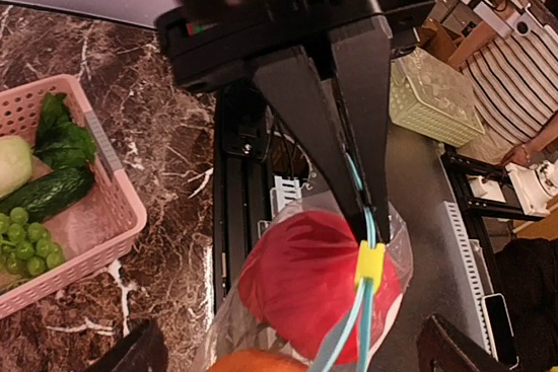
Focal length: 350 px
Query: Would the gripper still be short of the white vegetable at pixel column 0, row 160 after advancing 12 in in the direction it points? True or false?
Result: False
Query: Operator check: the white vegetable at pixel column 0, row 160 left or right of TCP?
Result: Left!
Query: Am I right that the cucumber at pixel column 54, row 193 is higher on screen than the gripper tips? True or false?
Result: True.
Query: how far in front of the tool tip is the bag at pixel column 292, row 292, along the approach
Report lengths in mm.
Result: 35 mm or so.
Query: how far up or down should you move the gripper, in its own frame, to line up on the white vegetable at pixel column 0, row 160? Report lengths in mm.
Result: You'd move 24 mm down.
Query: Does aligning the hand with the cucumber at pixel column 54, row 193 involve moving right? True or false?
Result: False
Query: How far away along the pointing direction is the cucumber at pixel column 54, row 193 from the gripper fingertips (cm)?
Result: 19.6 cm more.
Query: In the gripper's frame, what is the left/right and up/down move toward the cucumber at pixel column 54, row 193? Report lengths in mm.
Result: The gripper should go 241 mm left and 72 mm down.
